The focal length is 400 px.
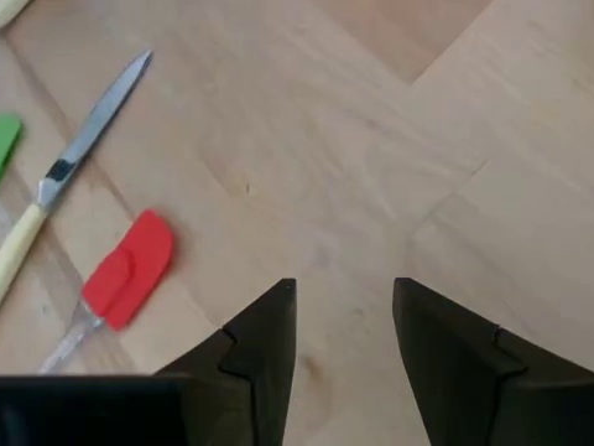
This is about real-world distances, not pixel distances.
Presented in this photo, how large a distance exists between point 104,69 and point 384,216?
0.203m

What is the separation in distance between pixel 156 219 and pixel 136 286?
36mm

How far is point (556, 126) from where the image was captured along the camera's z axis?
5.78 inches

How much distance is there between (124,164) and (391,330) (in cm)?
17.4

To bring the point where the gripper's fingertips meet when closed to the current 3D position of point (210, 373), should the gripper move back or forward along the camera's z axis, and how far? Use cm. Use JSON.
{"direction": "back", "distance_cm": 5.1}

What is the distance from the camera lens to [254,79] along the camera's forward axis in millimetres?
206

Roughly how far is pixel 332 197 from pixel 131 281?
0.373 feet

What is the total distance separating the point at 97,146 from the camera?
0.796ft

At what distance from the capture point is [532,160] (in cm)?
14.8

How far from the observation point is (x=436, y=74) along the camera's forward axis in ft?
0.552

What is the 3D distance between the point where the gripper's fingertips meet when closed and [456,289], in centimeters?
6.4

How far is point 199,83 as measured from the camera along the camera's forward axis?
0.219 m

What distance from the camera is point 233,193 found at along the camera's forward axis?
0.199 meters

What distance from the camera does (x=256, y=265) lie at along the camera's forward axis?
0.187 metres

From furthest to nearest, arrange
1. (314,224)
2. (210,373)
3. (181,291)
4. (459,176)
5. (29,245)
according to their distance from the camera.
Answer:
(29,245) → (181,291) → (314,224) → (459,176) → (210,373)

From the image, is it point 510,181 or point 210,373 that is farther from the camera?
point 510,181

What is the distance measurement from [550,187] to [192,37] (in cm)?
19.8

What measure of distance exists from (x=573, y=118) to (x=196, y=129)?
173 mm

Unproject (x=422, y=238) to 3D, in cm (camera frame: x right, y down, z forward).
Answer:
(5.1, 0.6, 15.9)

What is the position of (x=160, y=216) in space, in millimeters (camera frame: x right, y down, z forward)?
(-73, -4, 214)

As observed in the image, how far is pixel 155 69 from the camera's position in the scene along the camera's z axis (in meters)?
0.235

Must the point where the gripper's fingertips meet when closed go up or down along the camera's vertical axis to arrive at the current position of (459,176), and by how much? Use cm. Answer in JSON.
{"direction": "up", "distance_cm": 3.7}

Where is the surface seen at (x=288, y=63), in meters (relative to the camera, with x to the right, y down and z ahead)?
(-0.004, -0.080, 0.199)

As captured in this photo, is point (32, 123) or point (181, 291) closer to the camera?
point (181, 291)

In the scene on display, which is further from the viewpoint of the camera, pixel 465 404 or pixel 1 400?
pixel 465 404

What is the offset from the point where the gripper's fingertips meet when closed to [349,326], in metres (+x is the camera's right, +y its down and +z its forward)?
(0.009, 0.024, 0.056)

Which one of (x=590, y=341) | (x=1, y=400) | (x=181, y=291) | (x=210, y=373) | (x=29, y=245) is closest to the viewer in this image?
(x=1, y=400)
